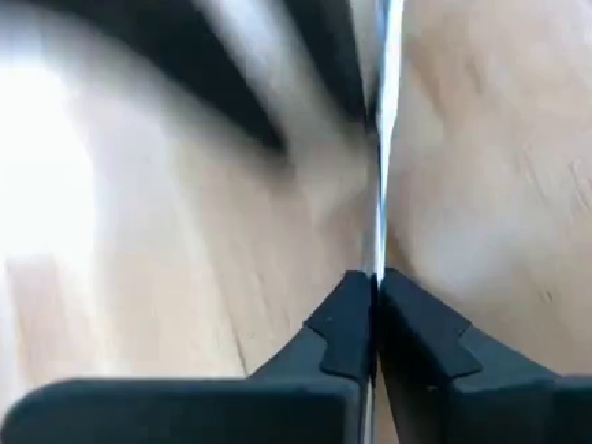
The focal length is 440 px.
Depth estimate for the thin silver utensil at (x=379, y=172), please.
a: 12 centimeters b: 3 centimeters c: 7 centimeters d: 4 centimeters
-> a
Let me know the depth of point (x=101, y=314).
a: 15 centimeters b: 71 centimeters c: 43 centimeters d: 26 centimeters
-> a
Is it point (x=133, y=216) or point (x=148, y=28) that's closer to the camera?
a: point (x=148, y=28) b: point (x=133, y=216)
-> a
Given point (x=346, y=350) and point (x=409, y=275), return the one farther from the camera.
a: point (x=409, y=275) b: point (x=346, y=350)
-> a
How far is point (x=23, y=385) from me, looking through this camera?
a: 16 centimeters b: 8 centimeters c: 33 centimeters
-> a
What's the distance from my viewpoint to point (x=7, y=394)?
a: 17 centimeters b: 36 centimeters c: 78 centimeters d: 169 centimeters
-> a
